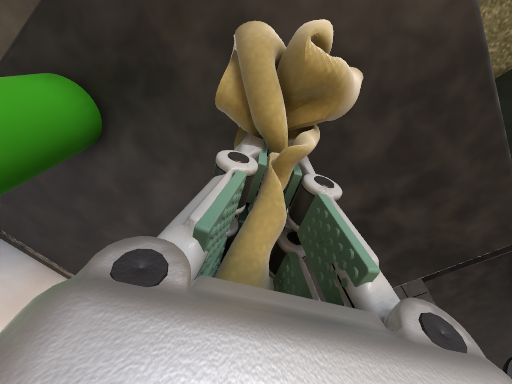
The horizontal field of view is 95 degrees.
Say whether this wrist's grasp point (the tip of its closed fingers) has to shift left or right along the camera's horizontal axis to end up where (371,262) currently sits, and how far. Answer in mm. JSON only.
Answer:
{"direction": "right", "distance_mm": 25}

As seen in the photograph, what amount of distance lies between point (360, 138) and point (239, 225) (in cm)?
20.1

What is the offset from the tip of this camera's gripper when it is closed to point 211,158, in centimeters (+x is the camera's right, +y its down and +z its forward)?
(-5.4, -3.5, 13.9)

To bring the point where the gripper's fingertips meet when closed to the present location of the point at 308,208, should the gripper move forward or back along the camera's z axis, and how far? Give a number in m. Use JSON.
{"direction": "back", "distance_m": 0.041}

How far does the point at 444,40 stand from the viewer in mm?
204

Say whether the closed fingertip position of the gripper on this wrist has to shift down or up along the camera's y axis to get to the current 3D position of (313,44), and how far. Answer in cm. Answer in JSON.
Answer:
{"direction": "up", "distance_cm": 5.3}

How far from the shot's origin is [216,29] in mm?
205

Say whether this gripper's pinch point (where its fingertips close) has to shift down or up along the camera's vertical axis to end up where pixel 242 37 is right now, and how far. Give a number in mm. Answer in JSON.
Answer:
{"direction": "up", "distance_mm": 63}

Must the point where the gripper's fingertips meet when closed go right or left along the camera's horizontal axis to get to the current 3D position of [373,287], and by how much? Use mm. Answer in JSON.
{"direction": "right", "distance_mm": 26}

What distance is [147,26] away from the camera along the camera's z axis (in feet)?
0.673

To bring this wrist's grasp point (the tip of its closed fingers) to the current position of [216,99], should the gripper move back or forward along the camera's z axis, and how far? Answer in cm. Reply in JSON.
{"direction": "back", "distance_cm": 2.1}

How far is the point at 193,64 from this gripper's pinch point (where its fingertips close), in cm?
16.0

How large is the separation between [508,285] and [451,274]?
0.158 m

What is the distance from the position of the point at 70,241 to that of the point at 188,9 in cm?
34.3

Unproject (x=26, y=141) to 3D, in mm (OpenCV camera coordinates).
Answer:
(-163, -36, 166)

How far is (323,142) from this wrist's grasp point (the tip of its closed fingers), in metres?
0.152

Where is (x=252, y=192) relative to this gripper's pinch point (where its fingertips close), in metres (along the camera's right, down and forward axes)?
(-0.005, 0.003, -0.031)

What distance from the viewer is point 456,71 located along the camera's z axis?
216 mm

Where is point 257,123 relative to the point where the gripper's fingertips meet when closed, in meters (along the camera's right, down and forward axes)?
(-0.003, -0.026, -0.029)

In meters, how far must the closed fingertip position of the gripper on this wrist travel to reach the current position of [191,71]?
0.159
